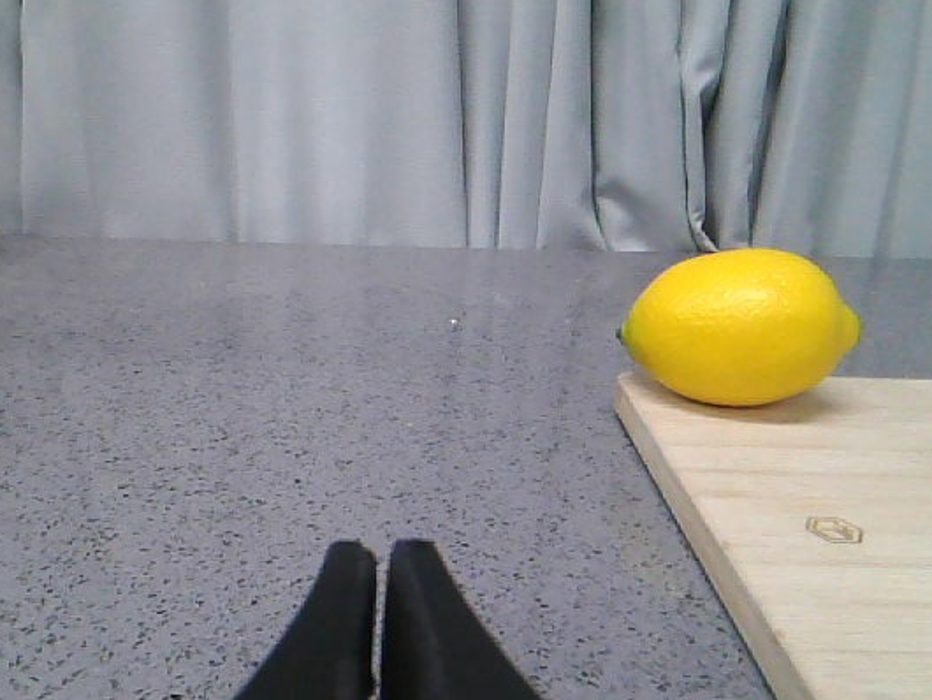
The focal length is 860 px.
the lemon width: 73 mm.
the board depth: 304 mm.
